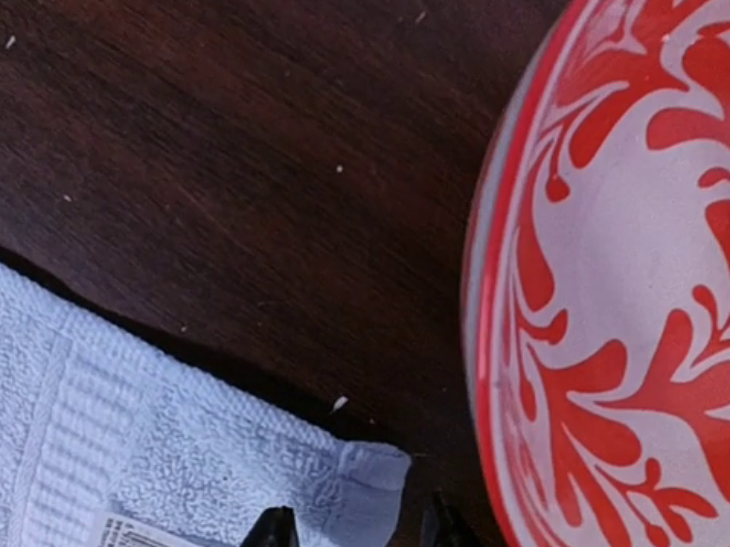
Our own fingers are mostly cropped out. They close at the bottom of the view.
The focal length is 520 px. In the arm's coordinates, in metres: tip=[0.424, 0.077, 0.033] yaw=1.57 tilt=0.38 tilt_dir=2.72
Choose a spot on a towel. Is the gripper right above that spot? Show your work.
Towel: pixel (19, 418)
Spot straight below the gripper: (350, 493)
Error right in the picture ~ -0.074 m
Error up in the picture ~ 0.019 m
Picture right, in the arm's axes = (cos(yaw), sin(yaw)) = (cos(1.57), sin(1.57)) = (0.001, 1.000)
Picture up, in the arm's axes = (-sin(yaw), cos(yaw)) = (-1.000, 0.001)
Move = error right * picture right + error up * picture up = -0.074 * (0.001, 1.000) + 0.019 * (-1.000, 0.001) = (-0.019, -0.074) m
Goal = tip + move = (0.424, 0.077) + (-0.019, -0.074) = (0.405, 0.003) m
Length of the move = sqrt((-0.019)**2 + (-0.074)**2) = 0.076 m
Lined up (within 0.02 m)? 0.076 >= 0.02, so no
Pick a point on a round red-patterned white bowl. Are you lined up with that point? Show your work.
Round red-patterned white bowl: pixel (648, 287)
Spot straight below the gripper: (350, 493)
Error right in the picture ~ 0.065 m
Error up in the picture ~ 0.045 m
Picture right, in the arm's axes = (cos(yaw), sin(yaw)) = (cos(1.57), sin(1.57)) = (0.001, 1.000)
Picture up, in the arm's axes = (-sin(yaw), cos(yaw)) = (-1.000, 0.001)
Move = error right * picture right + error up * picture up = 0.065 * (0.001, 1.000) + 0.045 * (-1.000, 0.001) = (-0.045, 0.065) m
Goal = tip + move = (0.424, 0.077) + (-0.045, 0.065) = (0.379, 0.142) m
Length of the move = sqrt((-0.045)**2 + 0.065**2) = 0.079 m
Lined up (within 0.02 m)? 0.079 >= 0.02, so no
